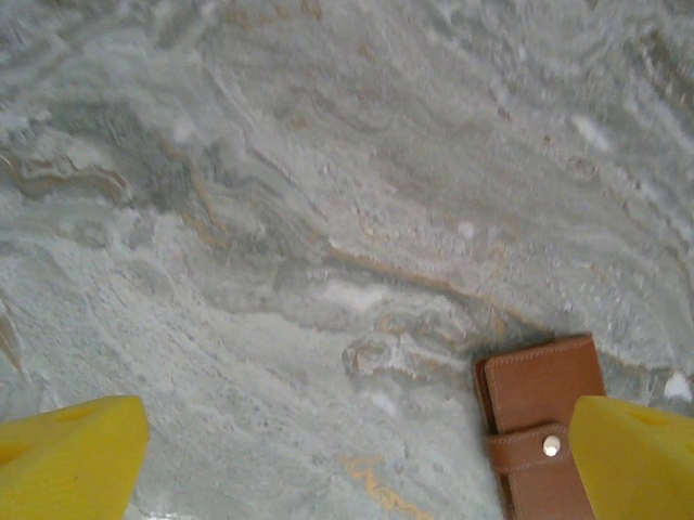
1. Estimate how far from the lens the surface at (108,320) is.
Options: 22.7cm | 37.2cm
22.7cm
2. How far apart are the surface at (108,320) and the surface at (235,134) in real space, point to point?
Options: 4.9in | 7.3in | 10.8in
4.9in
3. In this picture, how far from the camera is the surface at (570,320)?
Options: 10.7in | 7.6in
10.7in
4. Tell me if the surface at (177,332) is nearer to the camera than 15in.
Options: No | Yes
Yes
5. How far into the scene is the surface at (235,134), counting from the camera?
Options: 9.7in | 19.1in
9.7in
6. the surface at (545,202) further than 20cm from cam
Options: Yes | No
Yes
